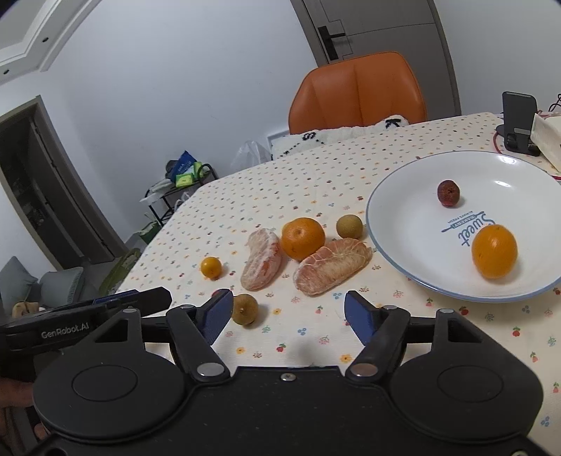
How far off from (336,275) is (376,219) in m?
0.060

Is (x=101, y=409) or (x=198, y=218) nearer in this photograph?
(x=101, y=409)

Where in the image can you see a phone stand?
[518,121]

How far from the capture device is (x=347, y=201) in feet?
1.054

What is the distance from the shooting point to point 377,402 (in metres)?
0.045

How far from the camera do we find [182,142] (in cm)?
186.3

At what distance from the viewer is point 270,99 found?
1.594 metres

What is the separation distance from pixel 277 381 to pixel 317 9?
1776 millimetres

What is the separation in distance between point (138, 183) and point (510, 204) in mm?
2583

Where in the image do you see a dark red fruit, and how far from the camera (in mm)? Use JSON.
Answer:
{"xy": [447, 192], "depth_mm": 225}

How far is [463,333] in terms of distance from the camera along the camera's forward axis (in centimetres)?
6.9

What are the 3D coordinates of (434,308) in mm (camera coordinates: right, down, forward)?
(107, 56, 166)

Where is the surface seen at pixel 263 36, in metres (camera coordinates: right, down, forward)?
(-0.163, -1.242, 1.326)

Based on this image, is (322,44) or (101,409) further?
(322,44)

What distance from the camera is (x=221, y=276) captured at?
0.295 metres

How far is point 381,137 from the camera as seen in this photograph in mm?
463

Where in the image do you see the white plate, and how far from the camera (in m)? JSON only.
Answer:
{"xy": [400, 218], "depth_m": 0.236}

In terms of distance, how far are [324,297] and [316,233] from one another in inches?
2.44

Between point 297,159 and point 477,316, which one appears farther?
point 297,159

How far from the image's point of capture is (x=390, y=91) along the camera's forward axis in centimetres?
64.0
